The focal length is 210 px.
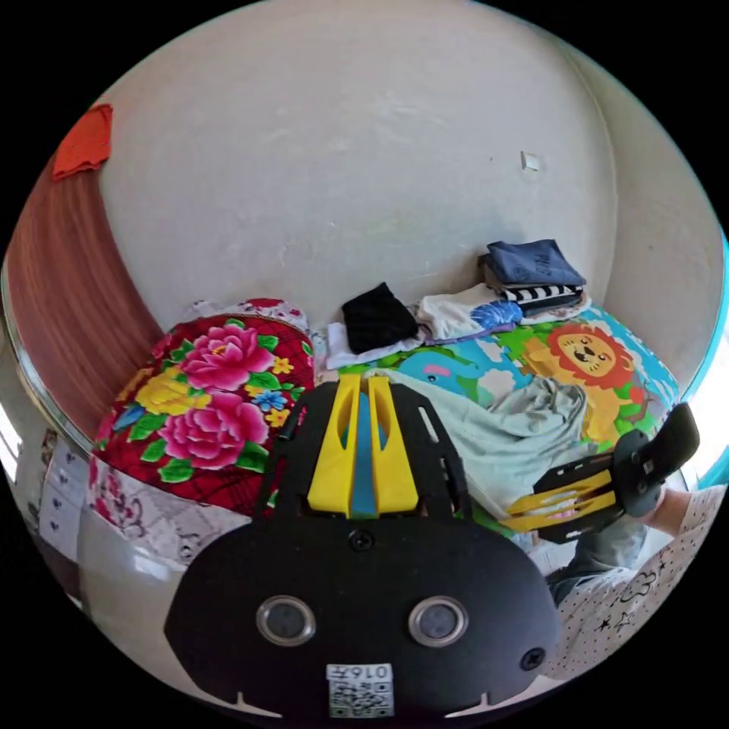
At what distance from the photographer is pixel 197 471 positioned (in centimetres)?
42.1

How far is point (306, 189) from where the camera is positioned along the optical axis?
2.517ft

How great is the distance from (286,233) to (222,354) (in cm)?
66.4

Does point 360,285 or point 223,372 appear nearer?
point 223,372

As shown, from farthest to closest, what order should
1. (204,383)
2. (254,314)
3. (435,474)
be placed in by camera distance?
(254,314), (204,383), (435,474)

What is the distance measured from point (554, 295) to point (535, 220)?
62.0 cm

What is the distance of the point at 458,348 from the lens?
922 millimetres

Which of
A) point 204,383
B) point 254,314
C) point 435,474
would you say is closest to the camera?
point 435,474

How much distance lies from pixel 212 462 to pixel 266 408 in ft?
0.831

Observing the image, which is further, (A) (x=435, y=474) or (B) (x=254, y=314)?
(B) (x=254, y=314)

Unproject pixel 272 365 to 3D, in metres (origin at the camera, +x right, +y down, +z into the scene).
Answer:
(-0.378, -0.026, 0.794)

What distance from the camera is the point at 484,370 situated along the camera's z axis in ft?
2.604

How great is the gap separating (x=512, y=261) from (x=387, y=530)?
1.231 m

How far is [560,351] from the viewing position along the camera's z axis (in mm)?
743

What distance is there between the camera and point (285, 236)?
0.906 metres

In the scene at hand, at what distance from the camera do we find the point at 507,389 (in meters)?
0.702

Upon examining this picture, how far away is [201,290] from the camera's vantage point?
96.8 centimetres

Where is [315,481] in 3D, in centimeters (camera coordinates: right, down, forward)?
(-1.8, 3.7, 6.6)

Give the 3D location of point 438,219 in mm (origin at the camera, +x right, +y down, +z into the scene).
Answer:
(373, -816, 941)

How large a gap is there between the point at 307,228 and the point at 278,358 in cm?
66.3

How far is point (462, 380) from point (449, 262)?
759 mm

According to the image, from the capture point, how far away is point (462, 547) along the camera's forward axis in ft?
0.140
